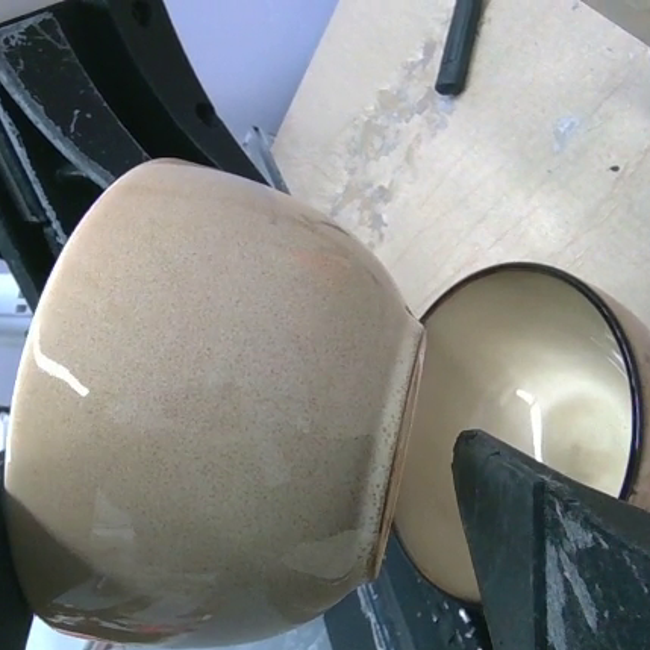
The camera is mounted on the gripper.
left or right of the jaws: the bowl near (546, 375)
Right, judging by the image.
What is the forward (approach-axis) distance from the jaw tips to the bowl near (546, 375)? Round it.
Something like 10 centimetres.
